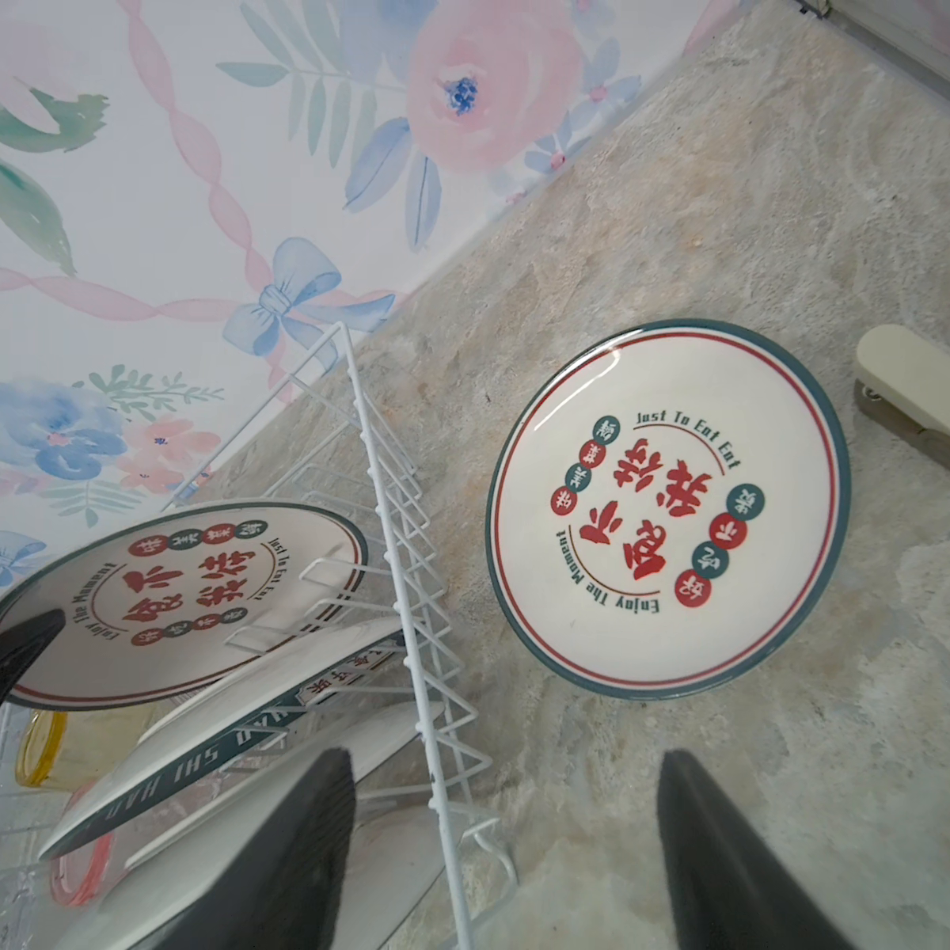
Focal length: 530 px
Prompt: In this wrist-camera image, is the lettered white plate seen at (668, 503) closer to the camera than the rack seen at (351, 476) or farther from it? Answer in JSON.
Response: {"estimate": "closer"}

Prompt: Quick check: is the lettered white plate seen at (668, 503) less than 3.3 in wide? Answer in JSON.
Response: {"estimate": false}

Prompt: From the camera's view, to reach the rack seen at (351, 476), which way must the lettered white plate seen at (668, 503) travel horizontally? Answer in JSON.
Response: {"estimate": "left"}

